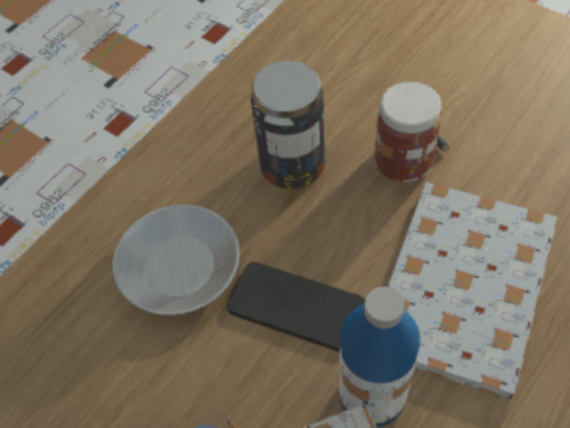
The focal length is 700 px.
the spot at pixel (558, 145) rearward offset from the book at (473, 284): 12.2 cm
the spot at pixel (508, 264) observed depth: 76.4 cm
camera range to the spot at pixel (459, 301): 74.2 cm
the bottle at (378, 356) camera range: 56.1 cm
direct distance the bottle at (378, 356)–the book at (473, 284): 23.4 cm
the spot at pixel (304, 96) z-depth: 75.5 cm
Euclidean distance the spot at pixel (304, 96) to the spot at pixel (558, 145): 34.1 cm
